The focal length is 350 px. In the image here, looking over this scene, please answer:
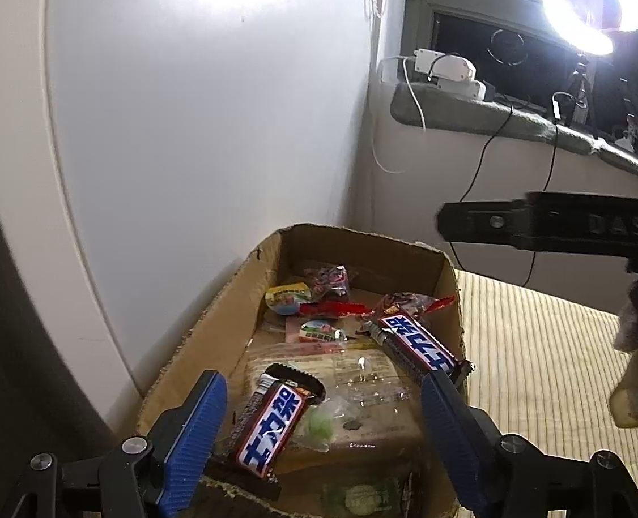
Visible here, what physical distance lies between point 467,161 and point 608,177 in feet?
1.011

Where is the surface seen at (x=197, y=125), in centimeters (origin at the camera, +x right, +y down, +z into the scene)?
(-8.3, -9.3, 21.9)

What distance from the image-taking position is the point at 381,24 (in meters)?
0.555

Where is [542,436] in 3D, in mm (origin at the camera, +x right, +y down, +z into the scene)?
(180, 139, 210)

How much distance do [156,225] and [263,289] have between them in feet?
0.417

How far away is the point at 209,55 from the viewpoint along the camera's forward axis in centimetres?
20.4

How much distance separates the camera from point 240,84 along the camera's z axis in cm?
25.2

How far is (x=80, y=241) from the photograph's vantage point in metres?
0.150

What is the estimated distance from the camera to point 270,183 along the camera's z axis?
35.6 cm

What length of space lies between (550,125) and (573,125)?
111 millimetres

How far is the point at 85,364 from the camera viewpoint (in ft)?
0.512

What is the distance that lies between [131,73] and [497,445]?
0.222 meters

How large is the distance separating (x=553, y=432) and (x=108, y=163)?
14.32 inches

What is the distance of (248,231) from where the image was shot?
334 mm

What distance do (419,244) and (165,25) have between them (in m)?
0.276

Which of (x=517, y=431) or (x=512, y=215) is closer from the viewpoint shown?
(x=512, y=215)

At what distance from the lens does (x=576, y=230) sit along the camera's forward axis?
0.093 metres

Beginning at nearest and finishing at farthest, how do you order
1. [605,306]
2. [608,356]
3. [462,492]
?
[462,492] → [608,356] → [605,306]

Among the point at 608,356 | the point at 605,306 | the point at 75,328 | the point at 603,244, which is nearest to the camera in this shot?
the point at 603,244

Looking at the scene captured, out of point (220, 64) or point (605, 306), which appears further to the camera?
point (605, 306)

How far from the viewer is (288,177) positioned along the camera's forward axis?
1.289ft

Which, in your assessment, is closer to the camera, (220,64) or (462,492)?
(462,492)

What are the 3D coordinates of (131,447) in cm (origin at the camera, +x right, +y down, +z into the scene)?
(-4.8, 4.6, 6.9)
